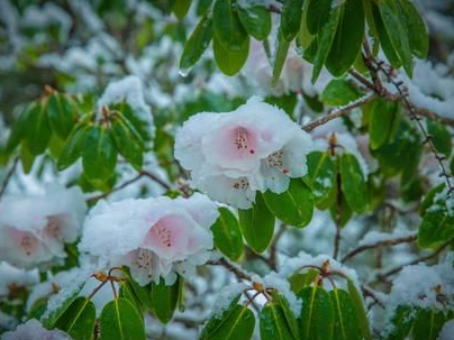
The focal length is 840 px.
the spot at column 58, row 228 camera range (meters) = 1.004
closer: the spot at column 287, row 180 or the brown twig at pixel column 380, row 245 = spot at column 287, row 180
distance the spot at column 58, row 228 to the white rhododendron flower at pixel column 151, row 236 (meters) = 0.269
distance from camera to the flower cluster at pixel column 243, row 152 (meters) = 0.717
